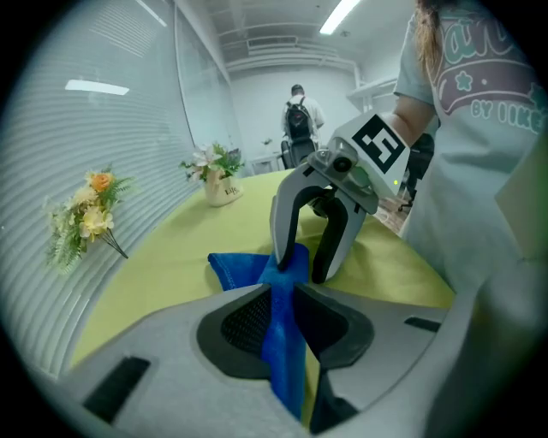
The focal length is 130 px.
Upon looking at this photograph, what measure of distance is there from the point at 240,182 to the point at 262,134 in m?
2.546

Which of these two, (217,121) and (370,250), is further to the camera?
(217,121)

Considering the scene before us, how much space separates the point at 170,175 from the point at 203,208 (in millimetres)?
294

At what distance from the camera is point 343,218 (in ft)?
0.432

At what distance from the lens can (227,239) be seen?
0.232m

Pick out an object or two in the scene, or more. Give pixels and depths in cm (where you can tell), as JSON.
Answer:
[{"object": "towel", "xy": [236, 269], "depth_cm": 15.1}, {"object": "backpack", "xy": [300, 119]}]

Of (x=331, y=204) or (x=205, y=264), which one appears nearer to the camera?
(x=331, y=204)

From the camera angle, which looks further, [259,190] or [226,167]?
[259,190]

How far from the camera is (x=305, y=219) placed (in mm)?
247

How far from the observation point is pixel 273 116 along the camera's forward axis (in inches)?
88.54

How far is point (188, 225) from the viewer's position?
31.0cm

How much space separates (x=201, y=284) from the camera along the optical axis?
6.03 inches

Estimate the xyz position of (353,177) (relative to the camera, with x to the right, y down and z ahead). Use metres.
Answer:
(0.080, -0.044, 0.122)

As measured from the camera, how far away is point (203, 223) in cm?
30.4

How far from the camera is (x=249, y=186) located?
0.505m

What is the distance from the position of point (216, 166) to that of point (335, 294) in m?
0.362

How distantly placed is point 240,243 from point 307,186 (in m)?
0.151

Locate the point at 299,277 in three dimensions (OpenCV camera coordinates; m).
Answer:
(0.020, 0.055, 0.113)
